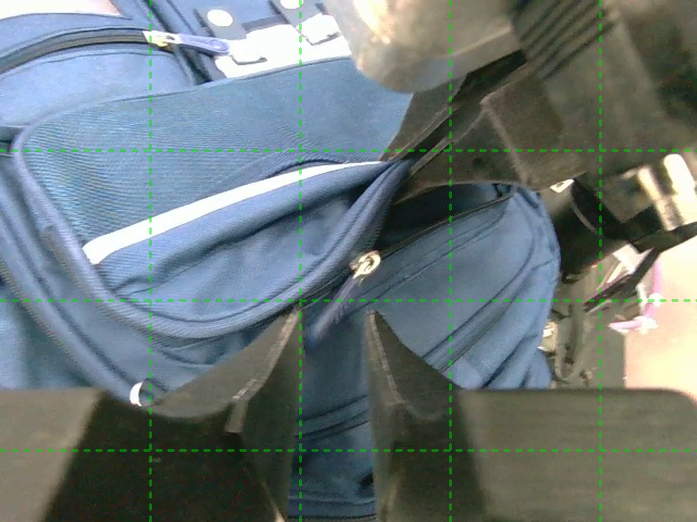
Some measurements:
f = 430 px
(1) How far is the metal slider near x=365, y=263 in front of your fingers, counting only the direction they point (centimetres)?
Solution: Along the tool axis, the metal slider near x=365, y=263 sits beyond the tool tip by 2 cm.
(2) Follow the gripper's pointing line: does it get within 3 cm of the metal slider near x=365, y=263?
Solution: yes
